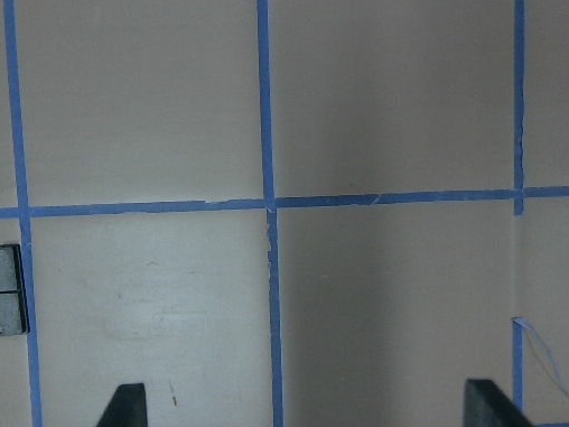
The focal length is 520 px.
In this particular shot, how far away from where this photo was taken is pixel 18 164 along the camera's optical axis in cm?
48.9

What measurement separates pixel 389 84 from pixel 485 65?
0.094 metres

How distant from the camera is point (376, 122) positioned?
50.4 centimetres

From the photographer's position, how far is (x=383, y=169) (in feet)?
1.666

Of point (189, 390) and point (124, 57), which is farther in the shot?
point (189, 390)

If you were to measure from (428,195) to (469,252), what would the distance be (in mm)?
70

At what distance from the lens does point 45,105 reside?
486 millimetres

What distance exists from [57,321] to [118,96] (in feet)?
0.746

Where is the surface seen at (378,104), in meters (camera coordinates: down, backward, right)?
(-0.105, -0.502, 0.090)

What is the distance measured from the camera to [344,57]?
19.55 inches

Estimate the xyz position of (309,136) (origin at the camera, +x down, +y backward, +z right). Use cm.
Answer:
(-7.5, -50.2, 2.4)

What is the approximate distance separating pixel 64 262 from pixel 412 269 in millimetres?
341

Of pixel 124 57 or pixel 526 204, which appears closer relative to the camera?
pixel 124 57

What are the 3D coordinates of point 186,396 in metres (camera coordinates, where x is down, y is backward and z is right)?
(0.182, -0.517, -0.098)

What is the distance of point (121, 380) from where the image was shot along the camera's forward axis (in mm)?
513

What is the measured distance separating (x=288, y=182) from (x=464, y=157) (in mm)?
172

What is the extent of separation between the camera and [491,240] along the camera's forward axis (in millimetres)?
519

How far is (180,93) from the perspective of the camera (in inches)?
19.35

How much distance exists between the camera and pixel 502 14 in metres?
0.500

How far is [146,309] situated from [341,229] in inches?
8.16
